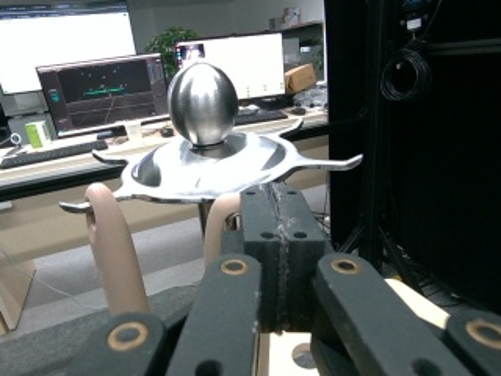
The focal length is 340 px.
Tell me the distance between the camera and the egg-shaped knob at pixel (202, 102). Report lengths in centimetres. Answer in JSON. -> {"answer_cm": 14.2}
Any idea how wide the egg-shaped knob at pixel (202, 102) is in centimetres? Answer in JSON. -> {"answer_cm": 2.9}
